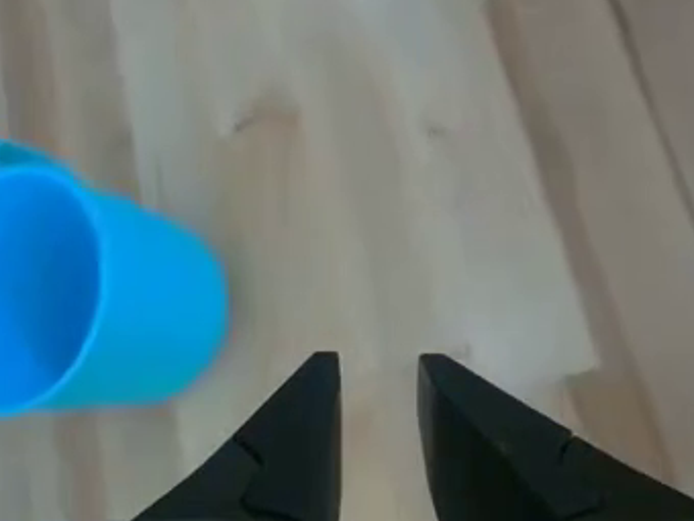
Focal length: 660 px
The actual distance between the mug at (70, 303) and the point at (290, 280) is close to 9.8 centimeters.
The distance between the lens and the mug at (70, 303) is 28.9 centimeters.
For the point at (276, 272) versus the point at (462, 393), closer to the camera is the point at (462, 393).
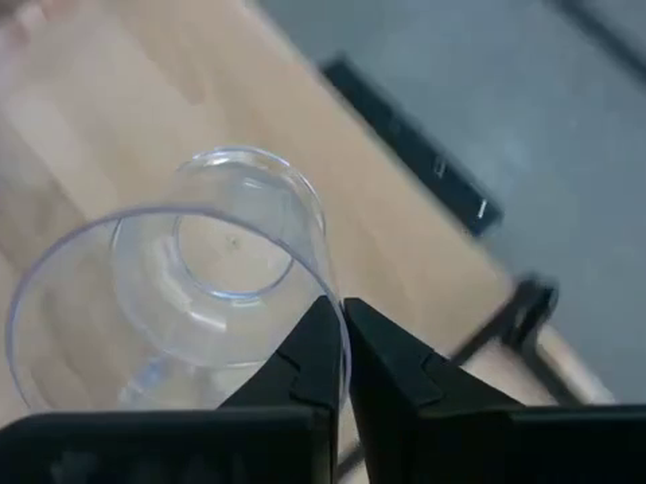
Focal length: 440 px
The actual distance between the point at (67, 167) and the point at (399, 90) is close to 121.1 centimeters.
The distance between the lens and the point at (477, 155) is 133.6 centimeters.
For the point at (67, 167) versus the point at (401, 84), closer to the camera is the point at (67, 167).
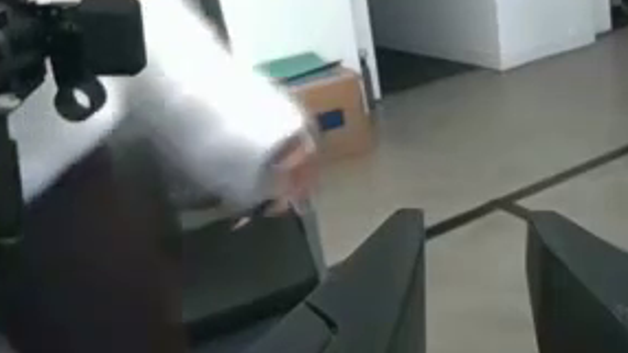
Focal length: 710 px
The actual distance between the point at (602, 117) and the point at (398, 115) is close to 103.5 centimeters.
The distance between the lens and the point at (602, 117) is 312.7 centimeters.
For the point at (374, 211) versus the point at (477, 80), closer to the camera is the point at (374, 211).
